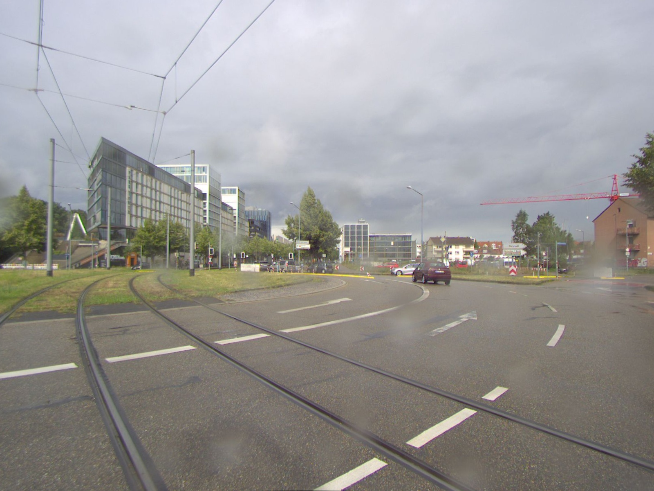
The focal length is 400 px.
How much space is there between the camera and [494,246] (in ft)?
112

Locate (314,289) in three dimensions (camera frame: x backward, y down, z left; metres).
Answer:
(-16.89, 1.76, 0.53)

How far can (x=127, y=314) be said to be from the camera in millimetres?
9357

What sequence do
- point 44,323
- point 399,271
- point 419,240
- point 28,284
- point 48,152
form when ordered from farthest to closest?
point 419,240
point 399,271
point 48,152
point 28,284
point 44,323

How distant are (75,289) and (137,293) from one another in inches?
137

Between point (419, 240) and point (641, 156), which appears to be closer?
point (641, 156)

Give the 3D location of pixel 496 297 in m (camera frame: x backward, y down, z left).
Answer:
(-33.94, 4.14, -13.93)

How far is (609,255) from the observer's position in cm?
7317

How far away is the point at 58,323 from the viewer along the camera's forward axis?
26.4ft

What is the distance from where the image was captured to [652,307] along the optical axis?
39.9 feet

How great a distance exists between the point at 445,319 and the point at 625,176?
2245 cm

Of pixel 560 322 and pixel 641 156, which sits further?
pixel 641 156

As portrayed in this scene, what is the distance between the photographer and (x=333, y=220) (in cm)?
7562

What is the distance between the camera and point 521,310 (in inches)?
1301

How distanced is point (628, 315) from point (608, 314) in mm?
470

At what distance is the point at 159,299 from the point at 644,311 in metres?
14.3

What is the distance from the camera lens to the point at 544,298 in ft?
107

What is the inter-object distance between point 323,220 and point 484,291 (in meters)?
41.6

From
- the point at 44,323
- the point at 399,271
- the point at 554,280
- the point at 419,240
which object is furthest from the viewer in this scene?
the point at 419,240

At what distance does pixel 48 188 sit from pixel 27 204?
4306 cm

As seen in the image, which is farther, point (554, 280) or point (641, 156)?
point (554, 280)

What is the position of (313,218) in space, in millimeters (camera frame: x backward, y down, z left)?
(-72638, -4659, 2534)

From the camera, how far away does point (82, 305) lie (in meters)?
10.8
